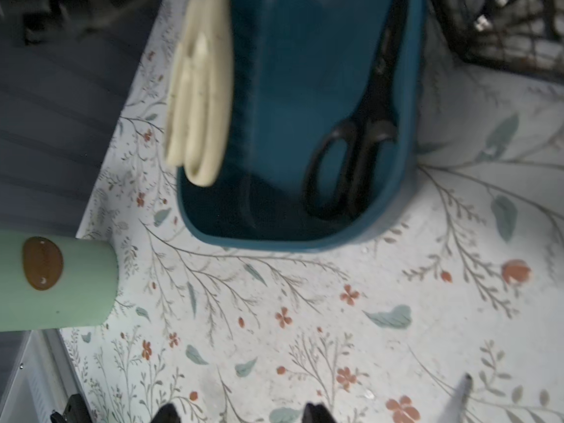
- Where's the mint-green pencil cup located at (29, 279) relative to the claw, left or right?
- left
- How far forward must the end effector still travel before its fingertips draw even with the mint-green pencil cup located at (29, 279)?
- approximately 21.4cm
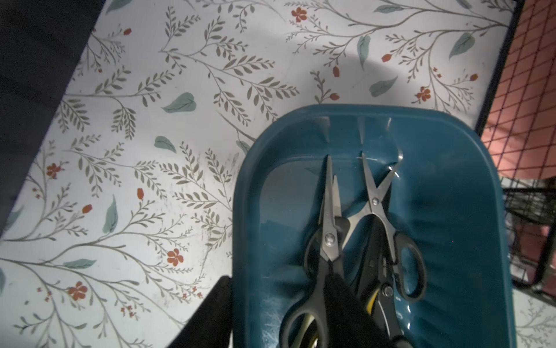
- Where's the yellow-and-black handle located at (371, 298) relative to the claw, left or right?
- right
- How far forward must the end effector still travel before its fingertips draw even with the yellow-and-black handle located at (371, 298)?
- approximately 2.5cm
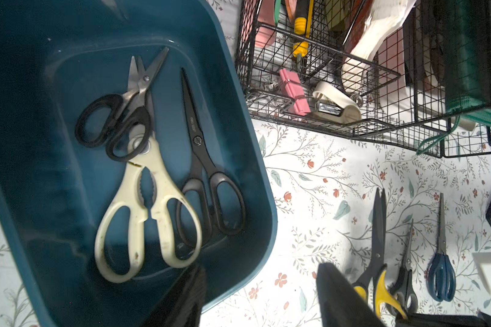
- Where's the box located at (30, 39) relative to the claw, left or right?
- left
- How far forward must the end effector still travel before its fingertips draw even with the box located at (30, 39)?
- approximately 12.3cm
